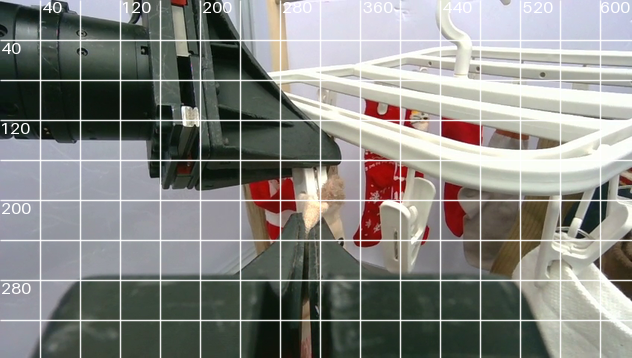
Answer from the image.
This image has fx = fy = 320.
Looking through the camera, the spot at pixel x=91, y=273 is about 56 centimetres away.
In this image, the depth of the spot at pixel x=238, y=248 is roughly 88 centimetres.
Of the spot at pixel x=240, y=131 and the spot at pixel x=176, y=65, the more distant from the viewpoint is the spot at pixel x=240, y=131.
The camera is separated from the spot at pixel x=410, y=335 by 3 centimetres.
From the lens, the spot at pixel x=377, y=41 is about 64 centimetres away.
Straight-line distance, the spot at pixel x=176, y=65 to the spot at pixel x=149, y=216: 59 centimetres.
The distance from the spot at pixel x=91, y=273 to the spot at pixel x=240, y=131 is 57 centimetres.
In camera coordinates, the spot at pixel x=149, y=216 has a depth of 64 centimetres.
